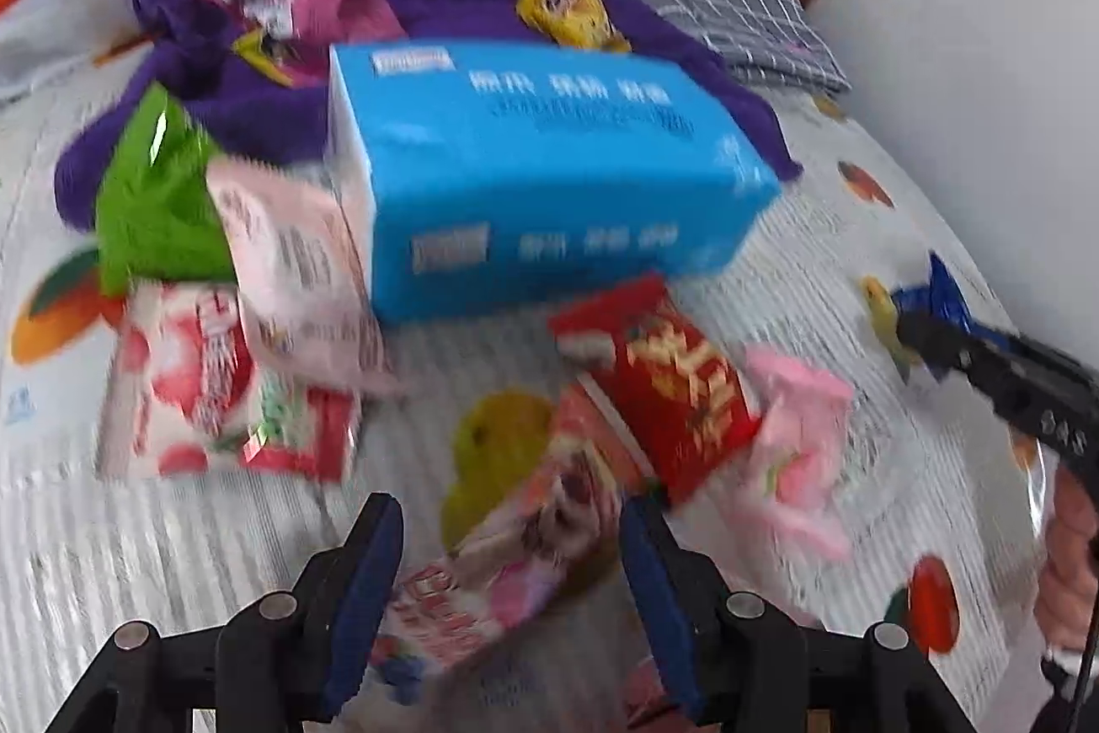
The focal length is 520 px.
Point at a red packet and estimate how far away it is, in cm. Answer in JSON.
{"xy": [676, 392], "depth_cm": 14.7}
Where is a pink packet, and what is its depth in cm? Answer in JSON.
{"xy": [311, 327], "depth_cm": 12.5}
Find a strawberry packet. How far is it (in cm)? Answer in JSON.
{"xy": [189, 403], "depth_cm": 11.6}
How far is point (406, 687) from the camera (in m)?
0.107
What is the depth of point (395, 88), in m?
0.134
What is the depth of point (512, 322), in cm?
17.4
